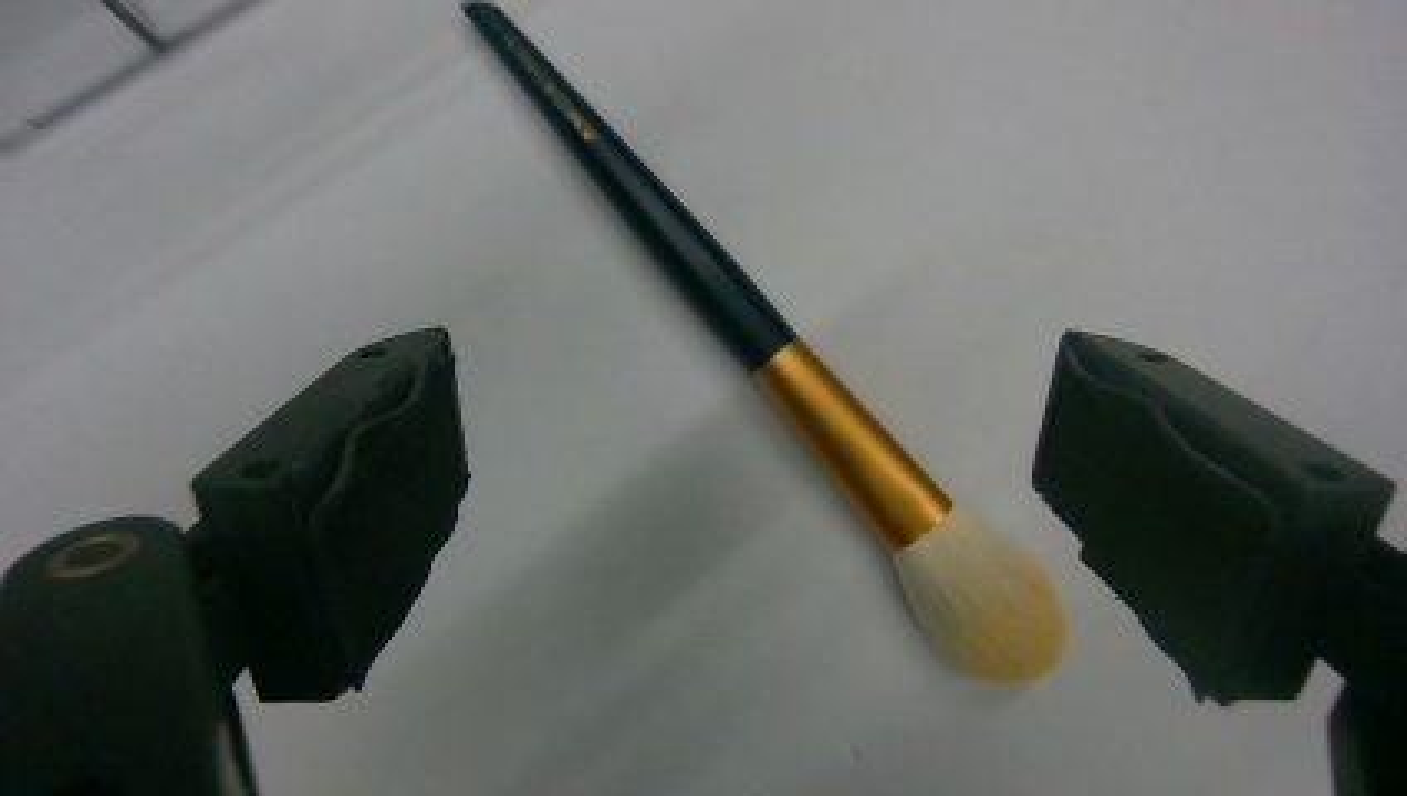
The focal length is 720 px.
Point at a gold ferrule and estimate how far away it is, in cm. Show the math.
Position in the image: (900, 505)
Edges: (769, 363), (925, 531)
Size in pixels = √((925 − 769)² + (531 − 363)²) = 229 px
True size ≈ 4.8 cm
Distance = focal length × true size ÷ size in pixels = 720 × 4.8 ÷ 229 = 15.1 cm
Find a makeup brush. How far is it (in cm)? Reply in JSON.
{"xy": [980, 592], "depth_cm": 15.2}
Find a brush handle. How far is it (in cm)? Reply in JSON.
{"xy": [731, 303], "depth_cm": 15.6}
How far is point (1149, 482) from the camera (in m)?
0.079
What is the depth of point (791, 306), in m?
0.161
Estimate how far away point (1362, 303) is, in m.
0.171
